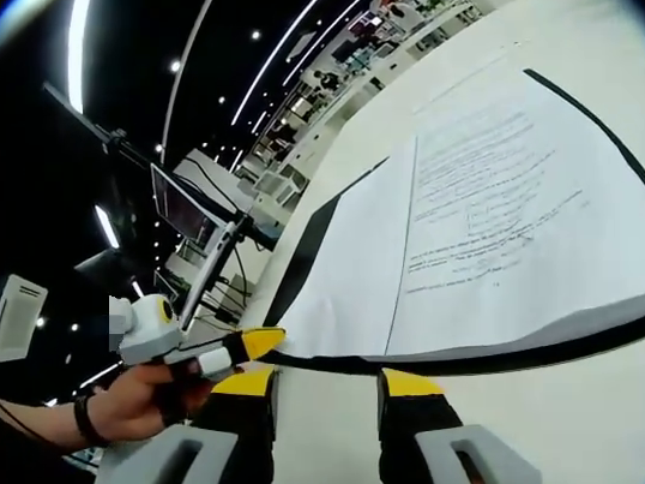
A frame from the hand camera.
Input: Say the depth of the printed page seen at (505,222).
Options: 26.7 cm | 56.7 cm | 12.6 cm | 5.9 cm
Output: 12.6 cm
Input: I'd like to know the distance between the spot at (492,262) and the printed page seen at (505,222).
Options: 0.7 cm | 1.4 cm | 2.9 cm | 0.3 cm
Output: 2.9 cm
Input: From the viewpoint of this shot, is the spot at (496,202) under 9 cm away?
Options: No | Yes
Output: No
